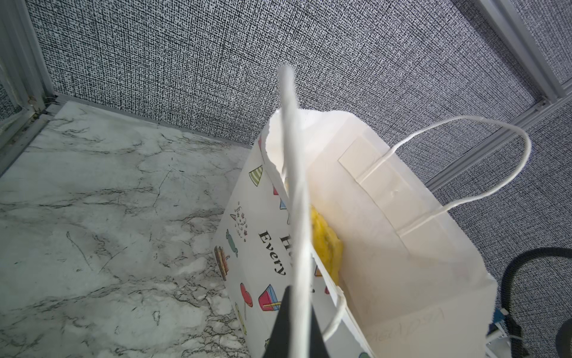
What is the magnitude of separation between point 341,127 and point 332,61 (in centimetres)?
26.6

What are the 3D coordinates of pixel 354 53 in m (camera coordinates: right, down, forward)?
(0.132, -0.258, 0.425)

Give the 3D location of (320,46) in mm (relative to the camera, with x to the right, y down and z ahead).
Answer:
(55, -259, 404)

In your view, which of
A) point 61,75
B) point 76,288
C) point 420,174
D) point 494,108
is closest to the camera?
point 76,288

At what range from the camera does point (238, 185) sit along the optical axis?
224 millimetres

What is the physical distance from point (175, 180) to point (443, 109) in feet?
2.327

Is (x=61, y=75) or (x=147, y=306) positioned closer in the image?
(x=147, y=306)

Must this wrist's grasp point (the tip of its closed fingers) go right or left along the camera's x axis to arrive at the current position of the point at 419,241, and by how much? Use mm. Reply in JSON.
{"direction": "right", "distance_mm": 142}

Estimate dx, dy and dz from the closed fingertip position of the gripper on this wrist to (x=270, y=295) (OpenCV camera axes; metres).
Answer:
(-0.022, 0.054, 0.104)

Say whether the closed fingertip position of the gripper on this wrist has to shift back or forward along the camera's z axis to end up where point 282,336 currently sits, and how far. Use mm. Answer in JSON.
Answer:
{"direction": "back", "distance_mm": 30}

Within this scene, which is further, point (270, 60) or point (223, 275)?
point (270, 60)

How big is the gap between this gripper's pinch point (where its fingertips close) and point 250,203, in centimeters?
12.5

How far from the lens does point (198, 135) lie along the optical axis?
44.8 centimetres

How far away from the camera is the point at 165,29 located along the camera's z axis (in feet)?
1.123

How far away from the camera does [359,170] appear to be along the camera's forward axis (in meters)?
0.243

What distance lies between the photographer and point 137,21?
0.328 m

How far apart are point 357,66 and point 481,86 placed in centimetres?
37.5

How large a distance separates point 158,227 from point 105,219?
0.064 m

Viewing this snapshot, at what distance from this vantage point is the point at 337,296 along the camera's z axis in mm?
145

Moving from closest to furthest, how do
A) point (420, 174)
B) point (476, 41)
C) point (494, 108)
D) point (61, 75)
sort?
point (61, 75) → point (476, 41) → point (494, 108) → point (420, 174)

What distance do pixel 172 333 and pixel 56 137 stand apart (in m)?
0.333

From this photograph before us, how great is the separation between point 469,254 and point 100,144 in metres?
0.530

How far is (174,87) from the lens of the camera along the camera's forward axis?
407 millimetres

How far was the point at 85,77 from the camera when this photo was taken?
366 mm

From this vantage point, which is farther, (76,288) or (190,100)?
(190,100)

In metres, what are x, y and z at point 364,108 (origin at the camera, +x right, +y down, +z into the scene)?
(0.190, -0.183, 0.528)

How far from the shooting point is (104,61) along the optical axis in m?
0.355
